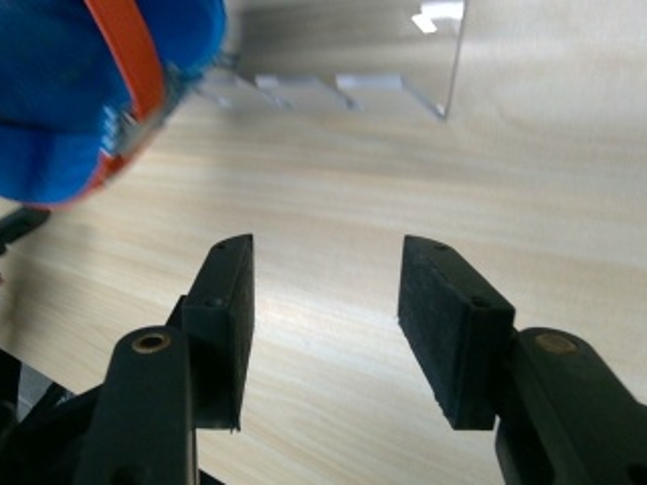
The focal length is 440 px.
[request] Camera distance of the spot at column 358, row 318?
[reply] 24.1 centimetres
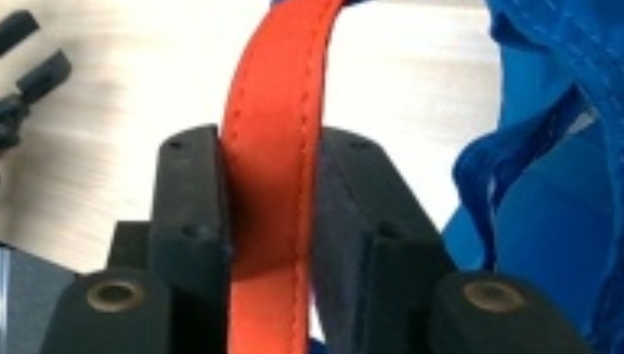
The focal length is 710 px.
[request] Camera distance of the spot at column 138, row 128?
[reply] 48.6 centimetres
